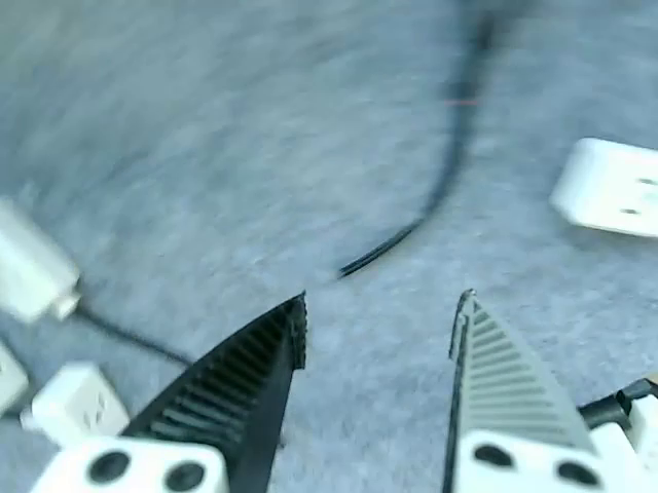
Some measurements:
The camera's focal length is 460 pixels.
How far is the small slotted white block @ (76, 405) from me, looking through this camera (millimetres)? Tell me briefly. The camera is separated from the small slotted white block @ (76, 405) by 240 mm.
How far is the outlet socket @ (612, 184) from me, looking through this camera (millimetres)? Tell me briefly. The camera is separated from the outlet socket @ (612, 184) by 184 mm.
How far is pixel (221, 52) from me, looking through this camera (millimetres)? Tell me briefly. The camera is separated from pixel (221, 52) by 182 mm.
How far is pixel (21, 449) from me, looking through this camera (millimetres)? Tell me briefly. The camera is separated from pixel (21, 449) by 283 mm.
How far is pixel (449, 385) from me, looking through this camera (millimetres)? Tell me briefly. The camera is separated from pixel (449, 385) by 238 mm.
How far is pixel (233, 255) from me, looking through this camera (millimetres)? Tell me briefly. The camera is separated from pixel (233, 255) by 219 mm.
